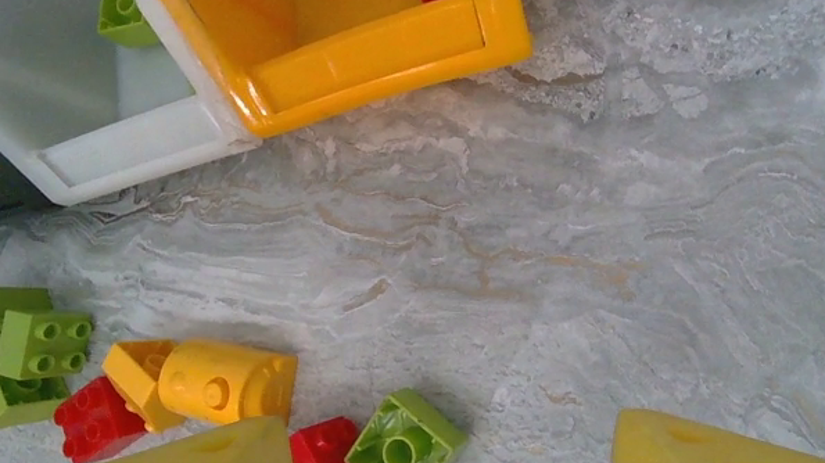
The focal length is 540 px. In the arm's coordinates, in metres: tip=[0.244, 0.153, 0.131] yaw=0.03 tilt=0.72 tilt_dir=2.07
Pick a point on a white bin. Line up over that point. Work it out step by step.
White bin: at (125, 144)
Spot straight below the gripper: (568, 383)
Error right in the picture ≈ -0.180 m
Error up in the picture ≈ 0.103 m
Picture right, in the arm's axes = (cos(yaw), sin(yaw)) = (cos(0.03), sin(0.03)) = (1.000, 0.030)
Picture up, in the arm's axes = (-sin(yaw), cos(yaw)) = (-0.030, 1.000)
Move = error right × picture right + error up × picture up = -0.180 × (1.000, 0.030) + 0.103 × (-0.030, 1.000) = (-0.183, 0.098) m
Goal = tip + move = (0.244, 0.153) + (-0.183, 0.098) = (0.061, 0.251) m
Length of the move = √((-0.183)² + 0.098²) = 0.208 m
Lined up before moving (within 0.02 m)? 0.208 ≥ 0.02, so no
